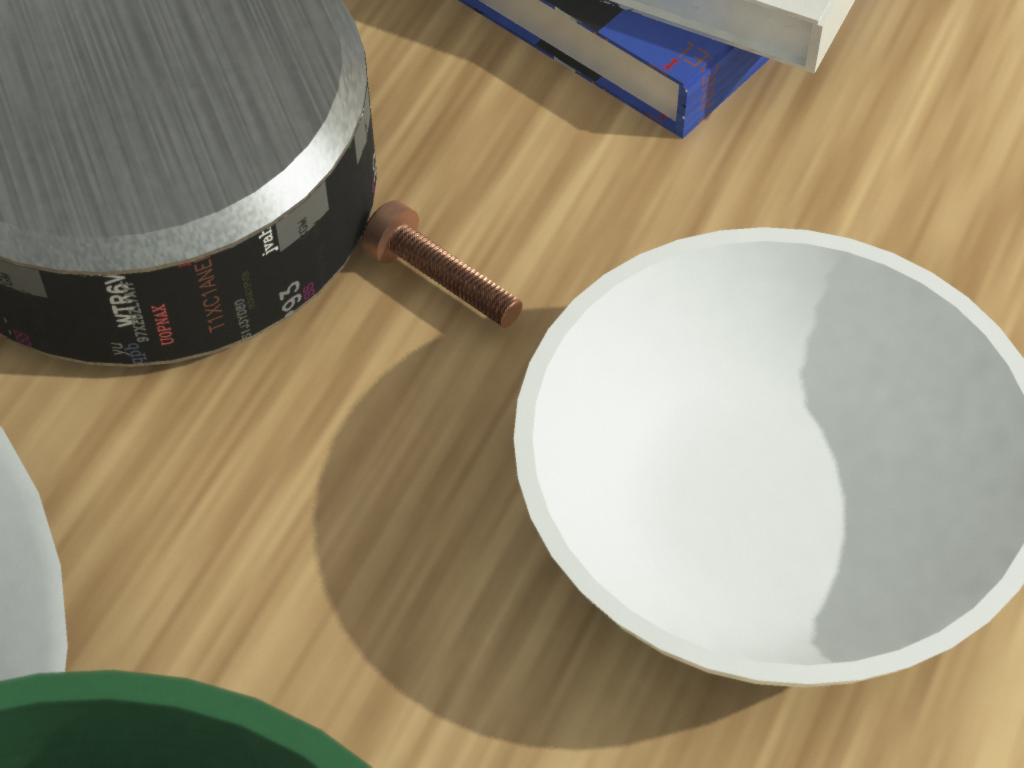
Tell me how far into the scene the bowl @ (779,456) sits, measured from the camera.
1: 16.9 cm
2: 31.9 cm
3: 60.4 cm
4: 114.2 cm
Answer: 2
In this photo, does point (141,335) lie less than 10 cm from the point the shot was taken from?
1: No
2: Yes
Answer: 1
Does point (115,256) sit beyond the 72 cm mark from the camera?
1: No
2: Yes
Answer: 1
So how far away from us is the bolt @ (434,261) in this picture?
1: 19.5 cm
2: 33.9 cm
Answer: 2
